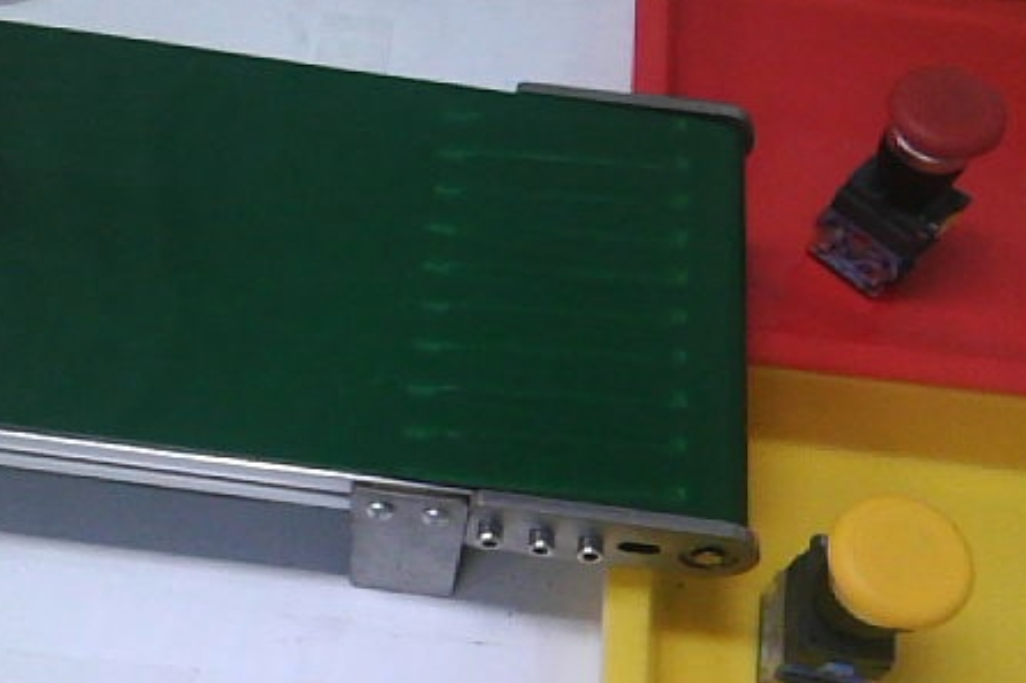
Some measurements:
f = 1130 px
The yellow button seen at (898,557) narrower than 90mm?
[A] No
[B] Yes
Answer: B
From the yellow button seen at (898,557), is the red button seen at (948,116) down or up in the frame?
[A] up
[B] down
Answer: A
Is the red button seen at (948,116) slimmer than 50mm?
[A] No
[B] Yes
Answer: B
